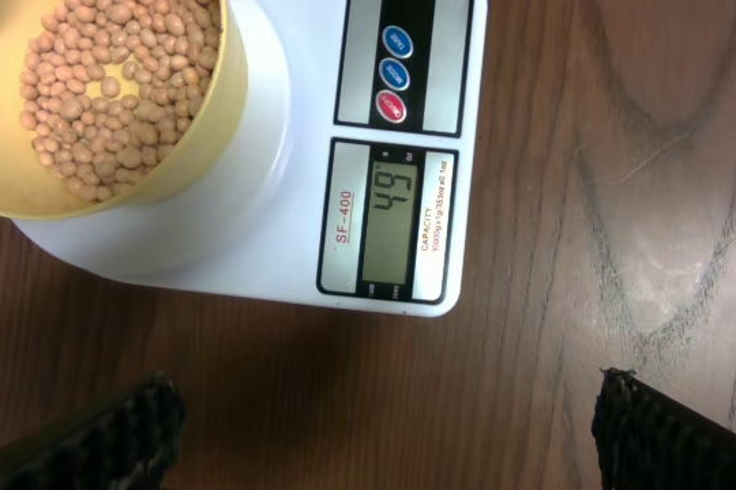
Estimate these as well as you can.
[request] The scale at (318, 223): how far in front of the fingers, along the direction the hand points?
[reply] The approach-axis offset between the TCP and the scale is 108 mm.
[request] The bowl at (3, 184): how far in front of the fingers, along the direction the hand points?
[reply] The approach-axis offset between the TCP and the bowl is 82 mm.
[request] The display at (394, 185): how far in front of the fingers, along the direction the hand points?
[reply] The approach-axis offset between the TCP and the display is 117 mm.
[request] Quick one: is the scale leftward of the tool tip? True or false?
[reply] true
[request] how do i move the hand so it points straight at the display, left/right and up/down
[reply] Along its own axes, the gripper should go toward the display by 1 mm right and 10 mm up.
[request] Is the bowl sitting left or right of the fingertips?
[reply] Relative to the end effector, the bowl falls on the left.
